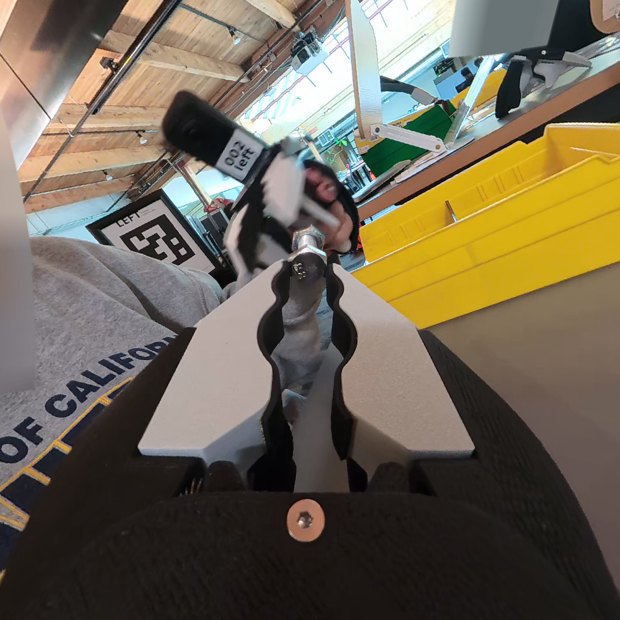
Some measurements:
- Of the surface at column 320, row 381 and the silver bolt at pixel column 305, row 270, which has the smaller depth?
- The silver bolt at pixel column 305, row 270.
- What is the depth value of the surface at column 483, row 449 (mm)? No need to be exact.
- About 66 millimetres.
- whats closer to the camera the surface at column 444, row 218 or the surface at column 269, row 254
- The surface at column 269, row 254.
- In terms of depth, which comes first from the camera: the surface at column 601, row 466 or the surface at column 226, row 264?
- The surface at column 601, row 466.
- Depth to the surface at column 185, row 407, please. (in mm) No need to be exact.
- About 73 millimetres.
